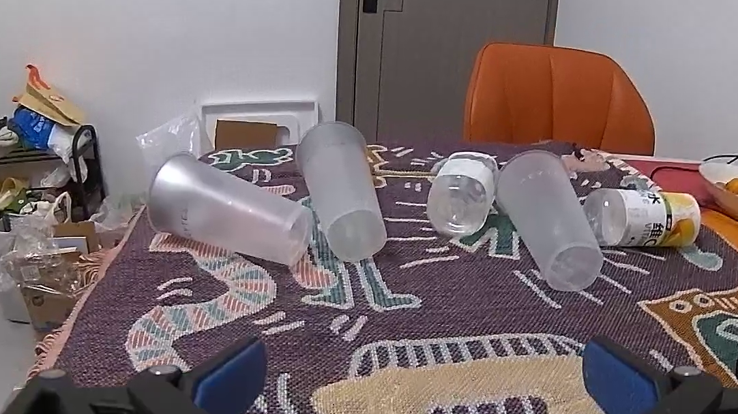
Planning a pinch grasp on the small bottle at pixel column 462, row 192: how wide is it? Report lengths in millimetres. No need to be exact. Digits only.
66

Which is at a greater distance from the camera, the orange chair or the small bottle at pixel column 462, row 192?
orange chair

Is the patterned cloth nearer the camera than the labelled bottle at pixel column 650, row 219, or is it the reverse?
patterned cloth

